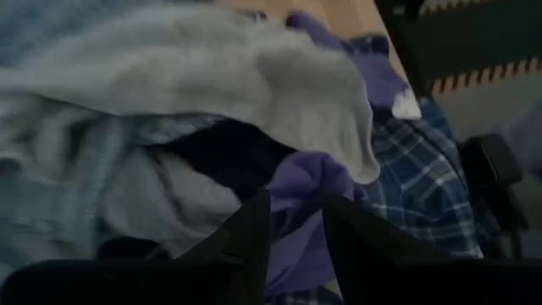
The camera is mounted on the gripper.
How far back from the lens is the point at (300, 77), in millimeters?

~179 mm

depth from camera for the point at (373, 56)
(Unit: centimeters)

~30.8 cm

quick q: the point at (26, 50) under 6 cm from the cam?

No

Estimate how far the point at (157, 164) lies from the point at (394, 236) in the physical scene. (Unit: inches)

~6.0 in

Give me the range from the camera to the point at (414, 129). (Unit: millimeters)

~283 mm

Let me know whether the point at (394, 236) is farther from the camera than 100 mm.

No

